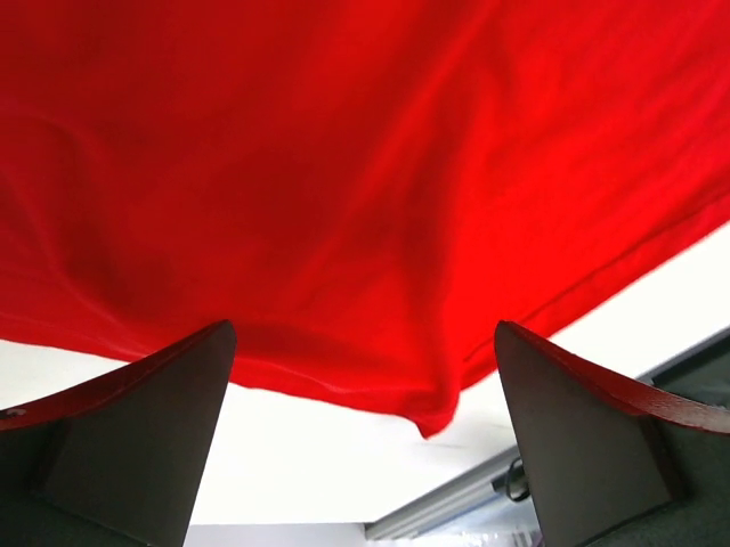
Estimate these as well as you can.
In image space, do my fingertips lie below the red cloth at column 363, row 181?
Yes.
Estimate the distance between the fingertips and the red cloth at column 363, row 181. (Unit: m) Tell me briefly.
Close to 0.049 metres.
